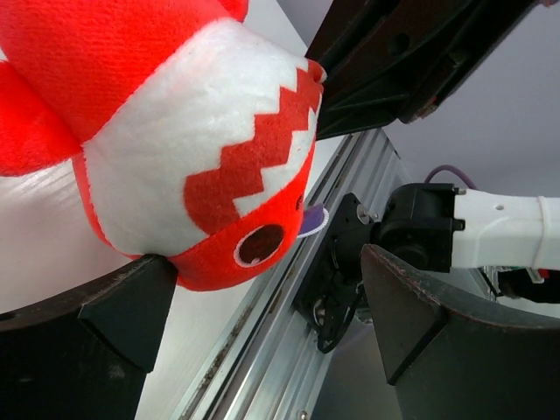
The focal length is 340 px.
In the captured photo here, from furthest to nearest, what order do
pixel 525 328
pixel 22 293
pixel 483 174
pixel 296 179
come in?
1. pixel 483 174
2. pixel 22 293
3. pixel 296 179
4. pixel 525 328

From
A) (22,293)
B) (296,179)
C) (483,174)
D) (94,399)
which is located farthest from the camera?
(483,174)

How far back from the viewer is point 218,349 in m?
0.283

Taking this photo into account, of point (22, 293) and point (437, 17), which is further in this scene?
point (22, 293)

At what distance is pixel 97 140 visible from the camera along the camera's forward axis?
98 millimetres

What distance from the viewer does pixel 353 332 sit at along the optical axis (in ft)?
1.350

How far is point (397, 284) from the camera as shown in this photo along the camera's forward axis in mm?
107

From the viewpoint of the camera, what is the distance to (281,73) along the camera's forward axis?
10.7 centimetres

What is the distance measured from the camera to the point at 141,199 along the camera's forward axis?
0.355 ft

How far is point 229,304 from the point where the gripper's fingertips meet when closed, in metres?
0.170

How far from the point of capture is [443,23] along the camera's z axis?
12.5 cm

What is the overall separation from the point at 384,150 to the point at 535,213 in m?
0.341

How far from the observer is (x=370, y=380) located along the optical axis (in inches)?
16.10

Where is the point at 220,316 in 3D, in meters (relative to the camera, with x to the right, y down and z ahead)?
(-0.053, 0.086, 0.291)

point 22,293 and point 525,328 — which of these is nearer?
point 525,328

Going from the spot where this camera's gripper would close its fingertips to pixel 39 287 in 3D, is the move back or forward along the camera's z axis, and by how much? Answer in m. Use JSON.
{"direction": "forward", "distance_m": 0.059}

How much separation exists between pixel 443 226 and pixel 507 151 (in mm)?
343

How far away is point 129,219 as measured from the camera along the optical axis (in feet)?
0.376

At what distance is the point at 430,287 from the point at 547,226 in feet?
0.826

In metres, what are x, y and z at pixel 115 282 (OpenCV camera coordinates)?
(-0.049, 0.020, 0.101)

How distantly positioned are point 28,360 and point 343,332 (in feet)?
1.131

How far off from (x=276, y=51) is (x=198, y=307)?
0.224 m

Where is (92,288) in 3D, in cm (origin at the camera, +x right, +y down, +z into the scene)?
(-5.4, 2.1, 9.6)

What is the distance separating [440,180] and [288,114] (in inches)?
23.35

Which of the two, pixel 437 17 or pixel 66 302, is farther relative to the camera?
pixel 437 17

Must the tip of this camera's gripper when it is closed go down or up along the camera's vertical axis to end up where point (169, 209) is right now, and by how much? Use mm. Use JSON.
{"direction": "up", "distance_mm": 18}

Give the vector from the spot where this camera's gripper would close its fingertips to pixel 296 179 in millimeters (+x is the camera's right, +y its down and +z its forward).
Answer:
(11, -28, -30)
